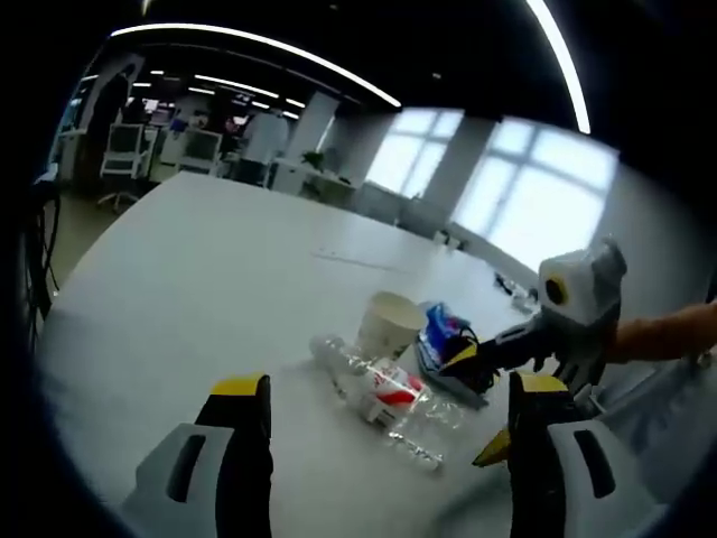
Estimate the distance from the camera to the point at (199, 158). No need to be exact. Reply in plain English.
The point at (199, 158) has a depth from the camera of 5 ft.
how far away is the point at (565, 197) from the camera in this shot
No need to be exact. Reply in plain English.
In this image, the depth of the point at (565, 197) is roughly 6 ft.
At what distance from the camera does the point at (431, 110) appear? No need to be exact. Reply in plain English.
Relative to the camera, the point at (431, 110) sits at a depth of 11 ft.
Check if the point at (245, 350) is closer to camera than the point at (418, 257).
yes
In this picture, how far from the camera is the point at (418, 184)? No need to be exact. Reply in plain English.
The depth of the point at (418, 184) is 11 ft.
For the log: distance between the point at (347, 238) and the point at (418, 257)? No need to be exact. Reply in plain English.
A string stretched from the point at (347, 238) to the point at (418, 257) would measure 1 ft.
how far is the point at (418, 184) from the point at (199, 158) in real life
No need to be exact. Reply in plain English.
The direct distance between the point at (199, 158) and the point at (418, 184) works out to 10 ft.
